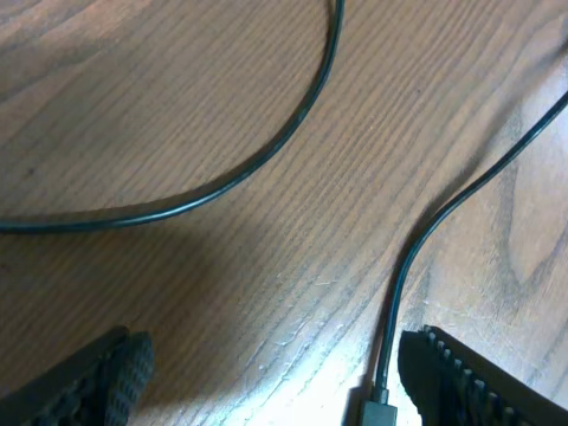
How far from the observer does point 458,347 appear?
82 millimetres

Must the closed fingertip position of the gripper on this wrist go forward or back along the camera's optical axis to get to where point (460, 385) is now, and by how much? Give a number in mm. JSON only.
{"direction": "back", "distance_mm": 18}

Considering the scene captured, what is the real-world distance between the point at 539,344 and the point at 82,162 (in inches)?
9.06

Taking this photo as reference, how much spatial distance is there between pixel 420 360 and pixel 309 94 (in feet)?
0.454

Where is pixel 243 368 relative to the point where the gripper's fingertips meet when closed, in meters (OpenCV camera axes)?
(-0.014, 0.030, 0.062)

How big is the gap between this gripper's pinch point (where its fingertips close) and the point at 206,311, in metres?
0.070

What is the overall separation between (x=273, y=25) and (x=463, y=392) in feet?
0.607

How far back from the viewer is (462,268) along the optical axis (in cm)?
19.0

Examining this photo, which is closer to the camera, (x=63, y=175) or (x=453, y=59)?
(x=63, y=175)

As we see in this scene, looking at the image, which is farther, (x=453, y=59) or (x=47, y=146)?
(x=453, y=59)

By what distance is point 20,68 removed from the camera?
0.165 meters

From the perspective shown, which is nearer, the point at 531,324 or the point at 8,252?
the point at 8,252

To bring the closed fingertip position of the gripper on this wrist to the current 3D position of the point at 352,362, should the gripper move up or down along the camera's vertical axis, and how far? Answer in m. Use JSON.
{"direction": "down", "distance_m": 0.031}

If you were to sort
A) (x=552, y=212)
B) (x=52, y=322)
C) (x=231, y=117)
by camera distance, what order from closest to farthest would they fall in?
(x=52, y=322), (x=231, y=117), (x=552, y=212)

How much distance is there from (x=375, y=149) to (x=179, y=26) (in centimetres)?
11.4

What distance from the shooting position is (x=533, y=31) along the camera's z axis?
0.781 feet

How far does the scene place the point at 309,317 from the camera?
0.550ft

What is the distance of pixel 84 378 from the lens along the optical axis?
7.3cm

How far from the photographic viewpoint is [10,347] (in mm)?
140

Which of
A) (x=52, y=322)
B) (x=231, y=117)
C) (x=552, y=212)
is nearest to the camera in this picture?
(x=52, y=322)

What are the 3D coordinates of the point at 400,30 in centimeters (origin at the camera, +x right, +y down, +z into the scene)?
(6.5, -10.3, 21.6)

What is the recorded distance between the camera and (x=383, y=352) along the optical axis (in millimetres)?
169

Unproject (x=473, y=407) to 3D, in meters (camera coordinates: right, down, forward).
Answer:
(0.036, 0.037, 0.073)

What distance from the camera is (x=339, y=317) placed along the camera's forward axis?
0.559ft

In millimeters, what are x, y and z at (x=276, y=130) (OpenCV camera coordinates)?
(-4, -39, 185)

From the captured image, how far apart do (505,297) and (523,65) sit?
13.9cm

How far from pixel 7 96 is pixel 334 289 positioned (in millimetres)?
164
